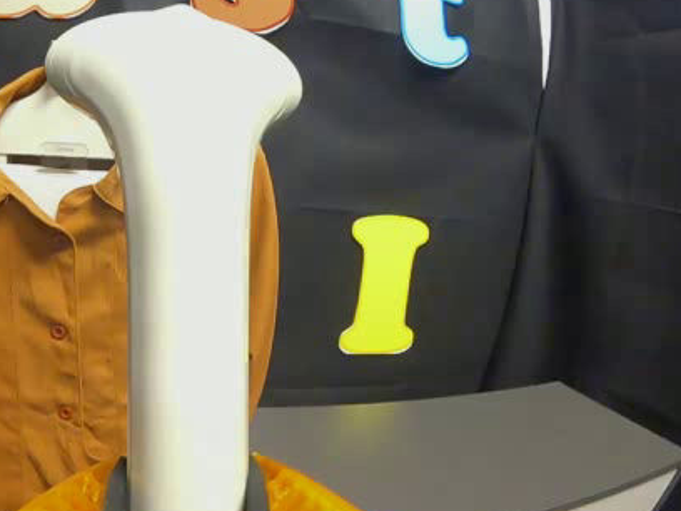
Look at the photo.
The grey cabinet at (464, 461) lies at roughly 57.6 cm from the camera.
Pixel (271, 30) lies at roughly 91.8 cm from the camera.
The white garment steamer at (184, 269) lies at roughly 11.9 cm from the camera.
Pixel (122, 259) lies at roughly 48.3 cm from the camera.
